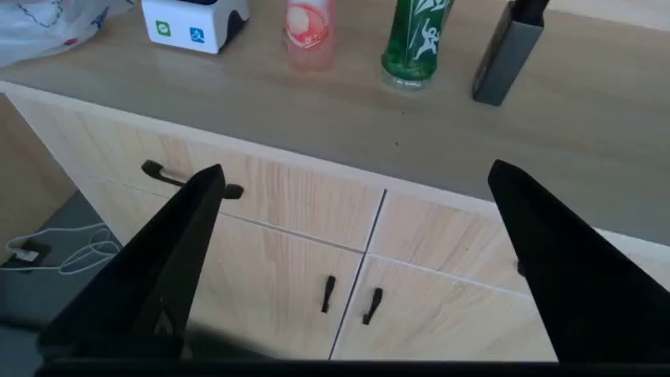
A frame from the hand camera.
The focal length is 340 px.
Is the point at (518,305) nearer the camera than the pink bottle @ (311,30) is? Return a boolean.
False
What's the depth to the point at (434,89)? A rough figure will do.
I'd estimate 43 centimetres.
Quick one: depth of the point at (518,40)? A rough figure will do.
I'd estimate 35 centimetres.
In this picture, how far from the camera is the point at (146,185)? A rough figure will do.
The point at (146,185) sits about 43 centimetres away.
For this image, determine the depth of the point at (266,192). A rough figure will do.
Maybe 37 centimetres.
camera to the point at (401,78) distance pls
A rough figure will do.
About 41 centimetres from the camera.
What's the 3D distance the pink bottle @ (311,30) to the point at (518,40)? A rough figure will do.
Close to 22 centimetres.
